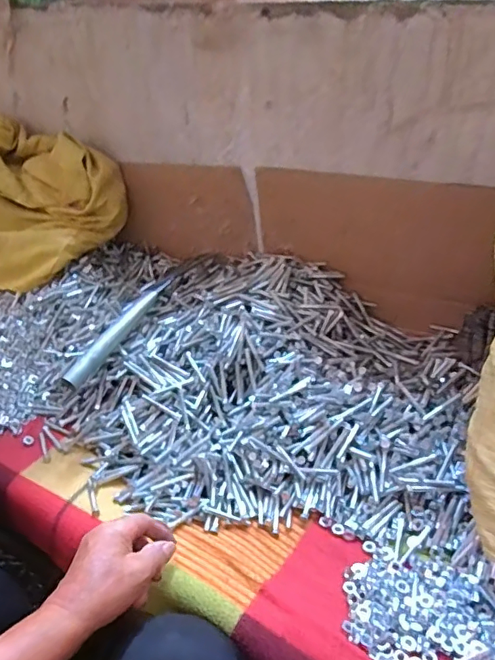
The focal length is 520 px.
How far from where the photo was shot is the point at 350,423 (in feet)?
2.003

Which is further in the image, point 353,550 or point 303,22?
point 303,22

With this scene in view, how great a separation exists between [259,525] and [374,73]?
509 mm

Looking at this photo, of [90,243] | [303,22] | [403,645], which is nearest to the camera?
[403,645]

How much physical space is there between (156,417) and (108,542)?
213 mm

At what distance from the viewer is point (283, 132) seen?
711 millimetres

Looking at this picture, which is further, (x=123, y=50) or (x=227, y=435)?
(x=123, y=50)

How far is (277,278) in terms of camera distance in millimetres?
755

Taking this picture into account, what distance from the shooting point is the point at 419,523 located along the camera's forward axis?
1.796 ft

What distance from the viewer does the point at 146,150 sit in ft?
2.719

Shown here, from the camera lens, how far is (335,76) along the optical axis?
0.644 m

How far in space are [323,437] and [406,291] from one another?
255mm

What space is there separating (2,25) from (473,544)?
3.098ft

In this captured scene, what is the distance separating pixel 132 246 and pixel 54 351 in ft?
0.859

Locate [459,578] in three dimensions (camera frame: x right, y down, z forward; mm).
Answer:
(211, 248, 493)

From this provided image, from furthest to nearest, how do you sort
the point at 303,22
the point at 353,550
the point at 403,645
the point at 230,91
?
the point at 230,91 > the point at 303,22 > the point at 353,550 > the point at 403,645

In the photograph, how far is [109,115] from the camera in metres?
0.832

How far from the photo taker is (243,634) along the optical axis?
46.3cm

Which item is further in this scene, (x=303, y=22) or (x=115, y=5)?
(x=115, y=5)

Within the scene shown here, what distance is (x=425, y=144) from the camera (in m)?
0.633

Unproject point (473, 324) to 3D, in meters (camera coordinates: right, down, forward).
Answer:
(0.259, -0.002, 0.623)

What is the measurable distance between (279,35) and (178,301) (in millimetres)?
354

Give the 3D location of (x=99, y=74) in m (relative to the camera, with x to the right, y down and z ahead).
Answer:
(-0.213, -0.353, 0.805)
